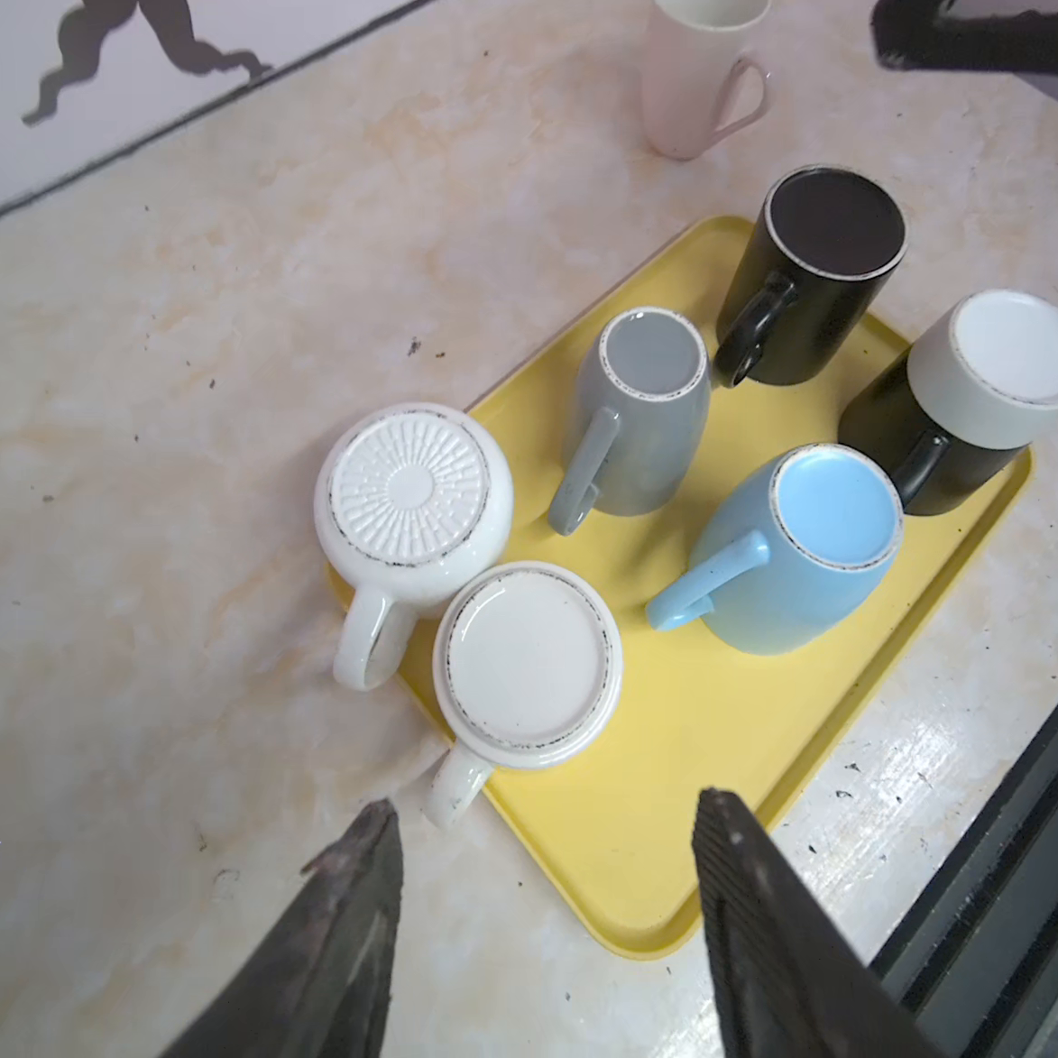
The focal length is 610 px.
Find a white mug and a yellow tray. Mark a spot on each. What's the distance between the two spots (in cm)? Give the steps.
White mug: at (683, 82), depth ≈ 42.9 cm
Yellow tray: at (725, 717), depth ≈ 32.6 cm
Offset in the image plane ≈ 38.6 cm
Depth offset = 42.9 - 32.6 = 10.3 cm
Straight-line distance = sqrt(offset in the image plane^2 + depth offset^2) = sqrt(38.6^2 + 10.3^2) = 40.0 cm
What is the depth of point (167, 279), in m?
0.436
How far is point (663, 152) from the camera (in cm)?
49.3
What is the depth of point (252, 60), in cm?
53.6
